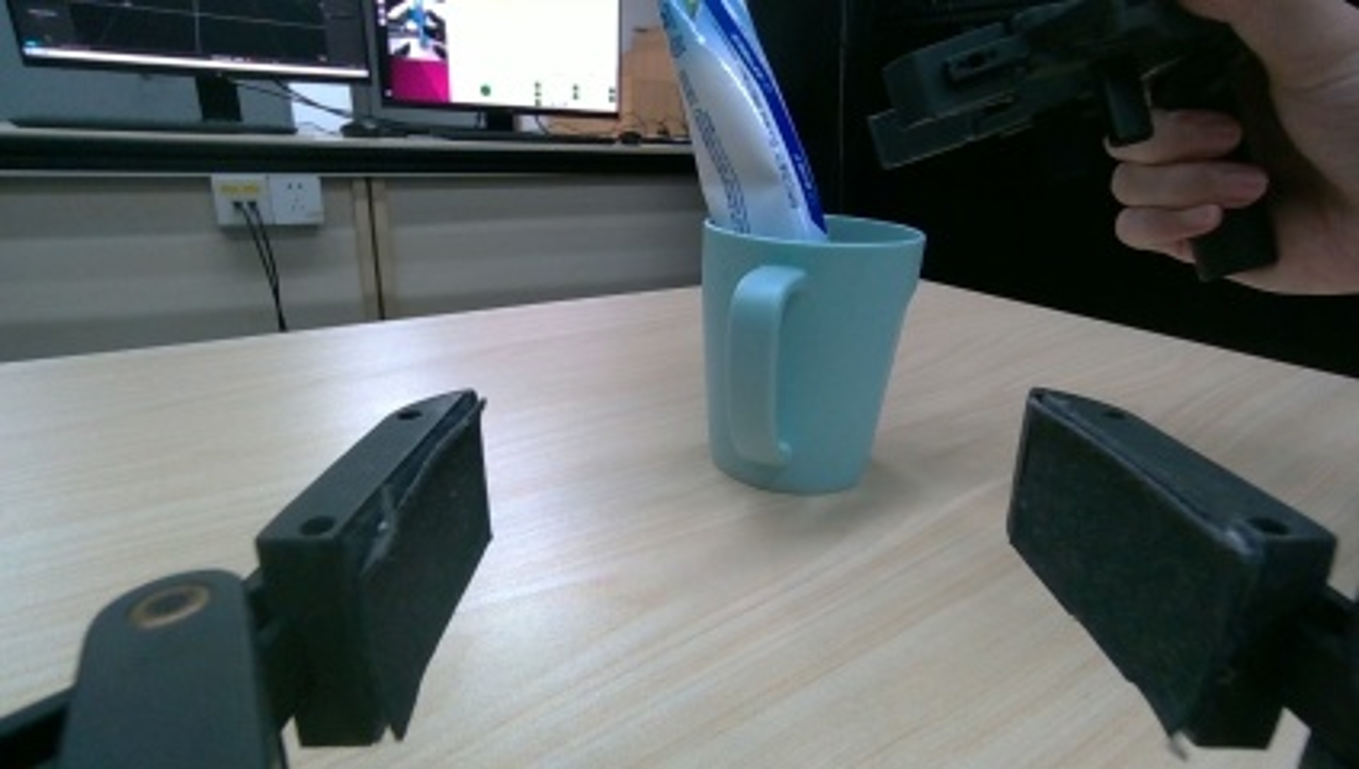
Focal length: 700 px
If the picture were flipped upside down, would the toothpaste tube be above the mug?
no
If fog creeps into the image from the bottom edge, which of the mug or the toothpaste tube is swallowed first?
the mug
